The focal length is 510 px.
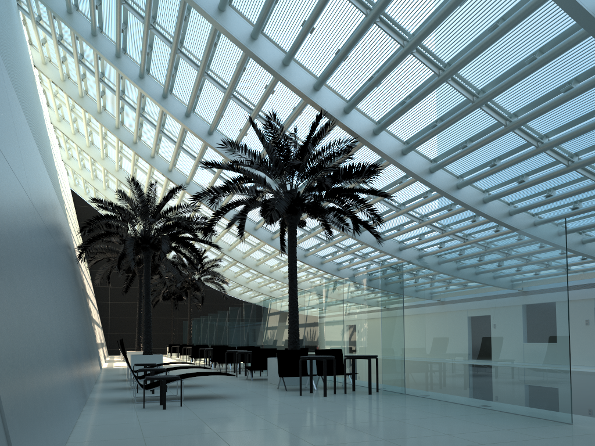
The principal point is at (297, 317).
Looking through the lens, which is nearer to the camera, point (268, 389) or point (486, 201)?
point (268, 389)

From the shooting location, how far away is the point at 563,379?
653cm

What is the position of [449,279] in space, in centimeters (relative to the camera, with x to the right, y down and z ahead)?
(264, -65, 879)

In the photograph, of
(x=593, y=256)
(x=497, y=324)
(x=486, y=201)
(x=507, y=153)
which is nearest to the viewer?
(x=497, y=324)

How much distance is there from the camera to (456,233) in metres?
18.3

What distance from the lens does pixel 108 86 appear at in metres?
20.0

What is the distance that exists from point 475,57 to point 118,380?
11720 millimetres

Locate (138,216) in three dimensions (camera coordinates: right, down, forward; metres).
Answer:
(-5.18, -3.29, 16.51)

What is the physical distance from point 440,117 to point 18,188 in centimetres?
967

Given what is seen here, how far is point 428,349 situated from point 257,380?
5.97m

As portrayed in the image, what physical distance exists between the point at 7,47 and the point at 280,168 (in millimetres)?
5873

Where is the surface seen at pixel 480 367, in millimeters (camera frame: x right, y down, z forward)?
(2896, 794, 8027)

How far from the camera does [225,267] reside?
3664 cm

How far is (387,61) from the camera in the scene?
1138 cm

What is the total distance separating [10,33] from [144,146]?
38.7 feet

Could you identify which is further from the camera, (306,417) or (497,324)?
(497,324)

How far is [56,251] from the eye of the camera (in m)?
10.4

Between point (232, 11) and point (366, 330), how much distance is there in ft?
27.3

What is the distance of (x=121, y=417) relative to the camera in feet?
23.9

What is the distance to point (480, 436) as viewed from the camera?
18.6 ft

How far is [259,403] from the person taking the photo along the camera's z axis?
348 inches

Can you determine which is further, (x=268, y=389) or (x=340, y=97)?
(x=340, y=97)

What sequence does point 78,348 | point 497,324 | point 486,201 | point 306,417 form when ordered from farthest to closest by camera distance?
point 486,201 > point 78,348 > point 497,324 > point 306,417
